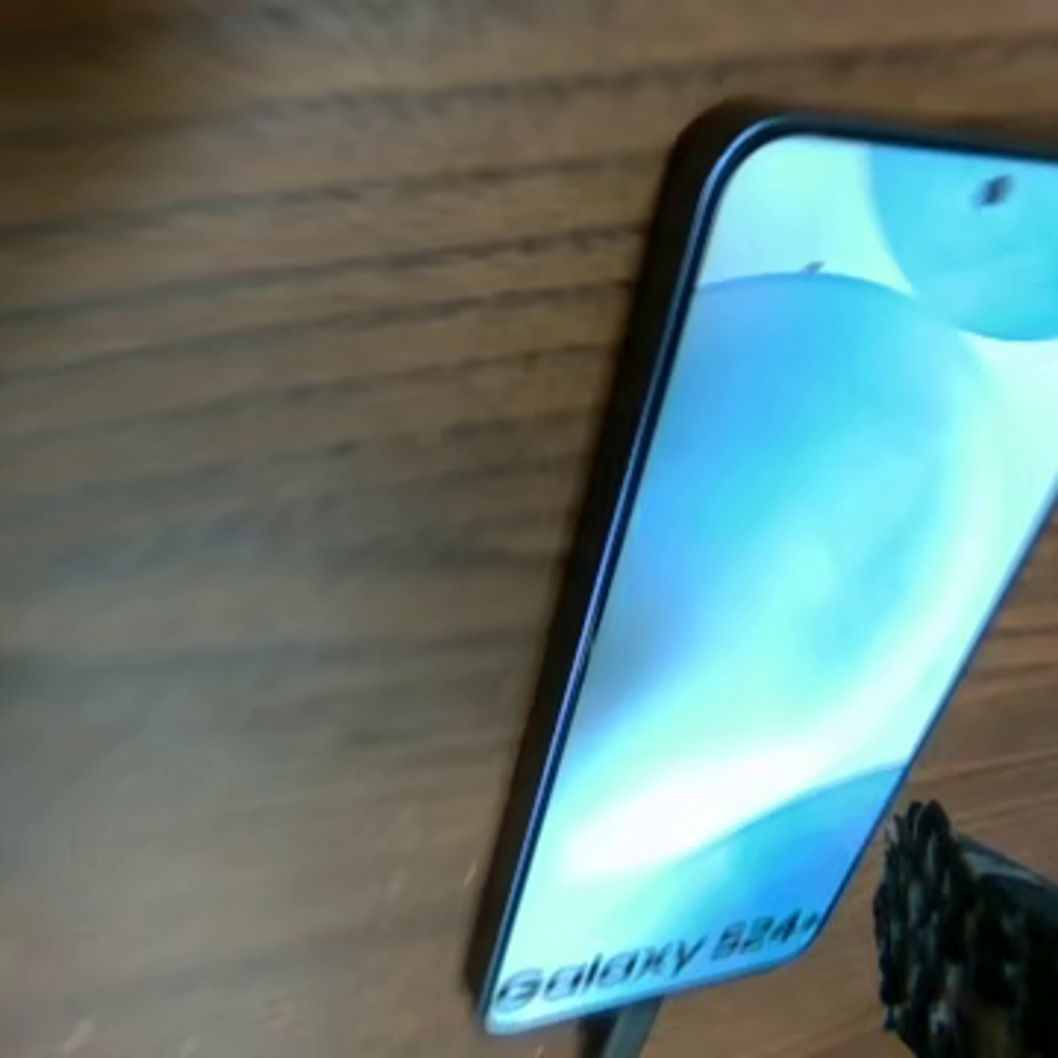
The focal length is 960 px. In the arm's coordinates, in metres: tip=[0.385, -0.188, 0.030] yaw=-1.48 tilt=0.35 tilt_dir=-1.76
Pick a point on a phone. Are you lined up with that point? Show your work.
Phone: pixel (856, 556)
Where the gripper would land: (347, 658)
Gap right in the picture ≈ 0.071 m
Gap up in the picture ≈ 0.006 m
Picture right, in the arm's axes = (cos(yaw), sin(yaw)) = (cos(-1.48), sin(-1.48)) = (0.091, -0.996)
Picture up, in the arm's axes = (-sin(yaw), cos(yaw)) = (0.996, 0.091)
Move = gap right × picture right + gap up × picture up = 0.071 × (0.091, -0.996) + 0.006 × (0.996, 0.091) = (0.012, -0.070) m
New position = tip + move = (0.385, -0.188) + (0.012, -0.070) = (0.397, -0.258) m
Distance to move = √(0.012² + (-0.070)²) = 0.071 m
Lined up (within 0.02 m)? 0.071 ≥ 0.02, so no
